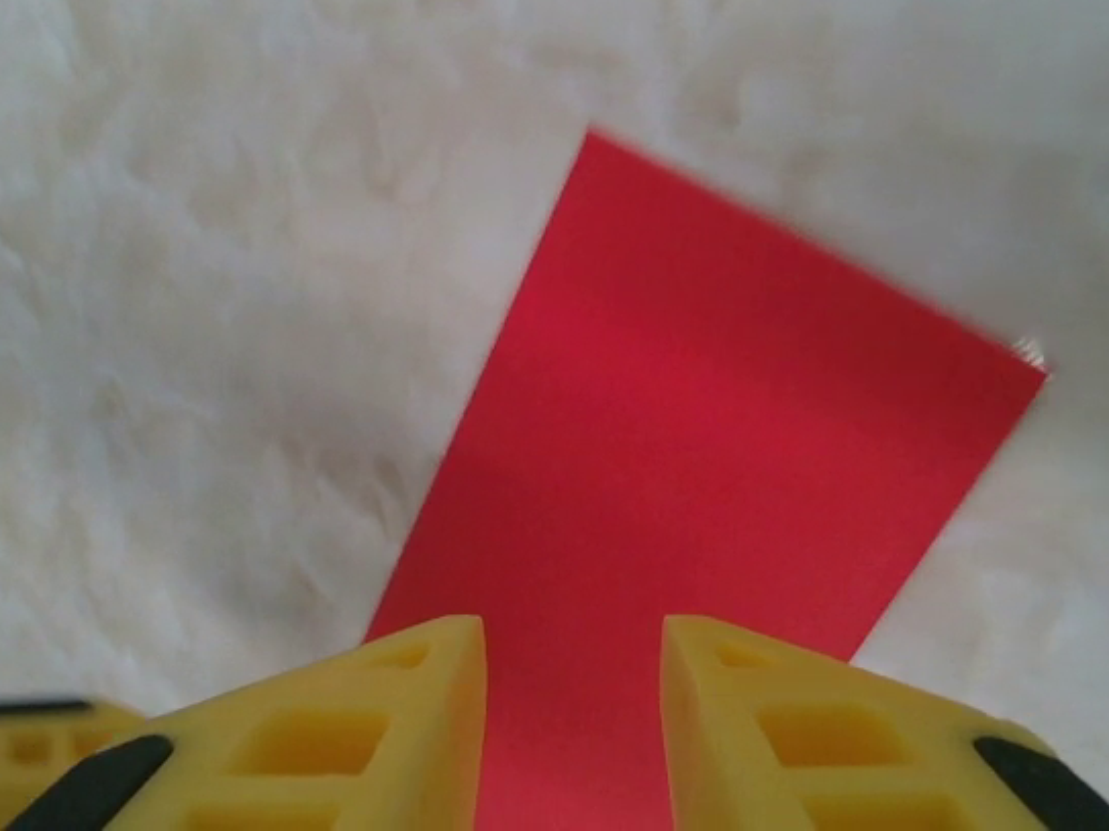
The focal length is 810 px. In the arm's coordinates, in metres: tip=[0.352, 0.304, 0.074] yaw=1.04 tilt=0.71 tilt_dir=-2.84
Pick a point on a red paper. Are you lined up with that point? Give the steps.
Red paper: pixel (717, 423)
Where the gripper would land, going straight down: (757, 545)
Gap right in the image ≈ -0.007 m
Gap up in the image ≈ 0.022 m
Image right, in the arm's axes = (cos(yaw), sin(yaw)) = (cos(1.04), sin(1.04)) = (0.506, 0.862)
Image up, in the arm's axes = (-sin(yaw), cos(yaw)) = (-0.862, 0.506)
Move = gap right · image right + gap up · image up = -0.007 · (0.506, 0.862) + 0.022 · (-0.862, 0.506) = (-0.023, 0.005) m
Goal = tip + move = (0.352, 0.304) + (-0.023, 0.005) = (0.329, 0.309) m
Length of the move = √((-0.023)² + 0.005²) = 0.024 m
Lined up (within 0.02 m)? 0.024 ≥ 0.02, so no
